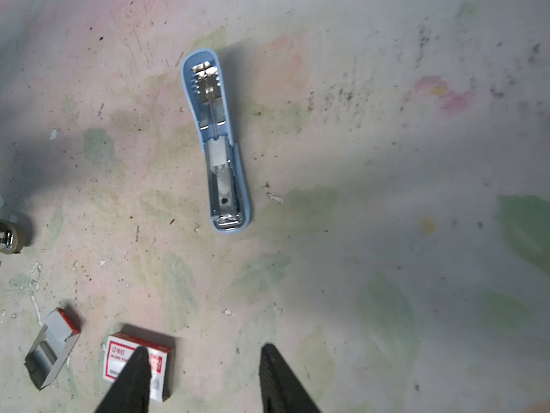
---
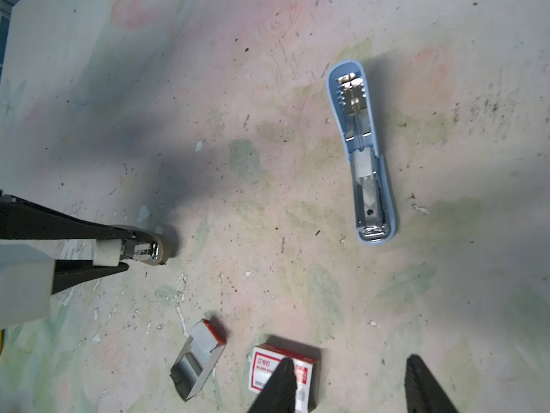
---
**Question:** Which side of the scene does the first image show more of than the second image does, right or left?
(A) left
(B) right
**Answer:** (B)

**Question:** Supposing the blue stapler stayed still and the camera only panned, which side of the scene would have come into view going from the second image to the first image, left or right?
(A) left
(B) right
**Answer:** (B)

